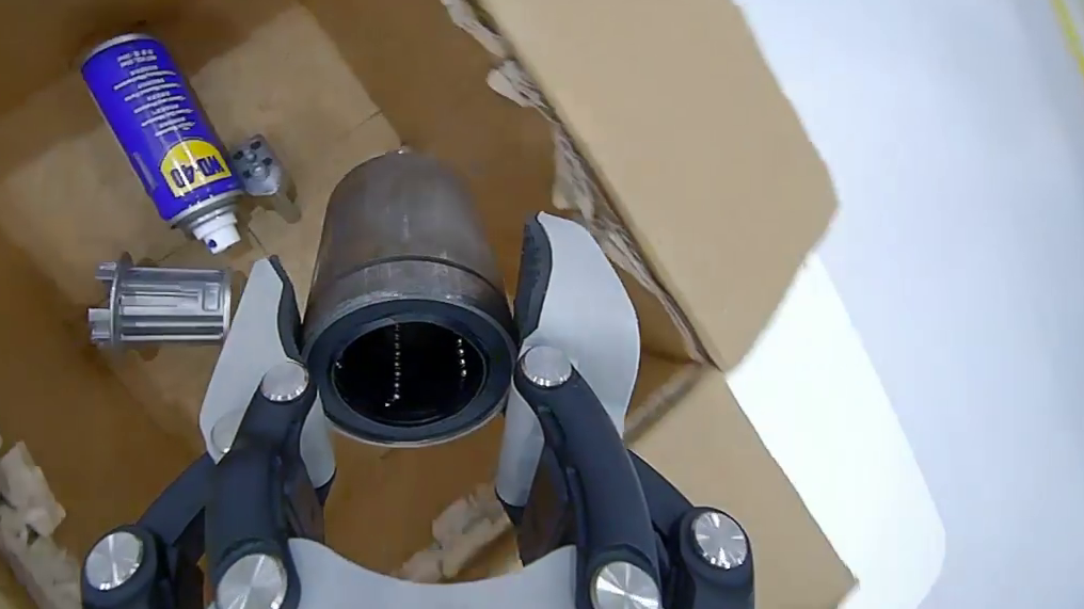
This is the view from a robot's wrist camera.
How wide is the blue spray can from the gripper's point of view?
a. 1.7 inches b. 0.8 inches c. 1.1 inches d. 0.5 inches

a

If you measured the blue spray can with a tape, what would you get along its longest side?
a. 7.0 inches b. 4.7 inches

b

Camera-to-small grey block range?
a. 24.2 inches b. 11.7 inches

b

